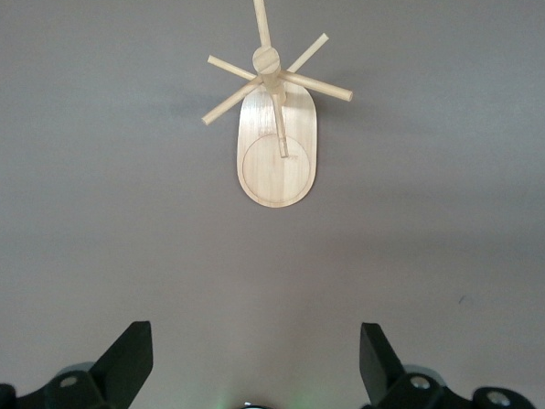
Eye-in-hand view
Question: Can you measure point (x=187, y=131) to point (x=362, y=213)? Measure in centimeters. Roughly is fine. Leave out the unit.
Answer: 34

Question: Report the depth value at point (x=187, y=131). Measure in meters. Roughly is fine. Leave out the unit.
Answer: 0.63

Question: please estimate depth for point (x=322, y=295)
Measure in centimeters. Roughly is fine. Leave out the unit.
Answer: 66

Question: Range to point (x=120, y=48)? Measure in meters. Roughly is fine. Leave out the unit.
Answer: 0.61

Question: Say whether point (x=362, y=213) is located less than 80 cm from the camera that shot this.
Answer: Yes.

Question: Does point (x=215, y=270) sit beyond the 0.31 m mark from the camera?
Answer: Yes.

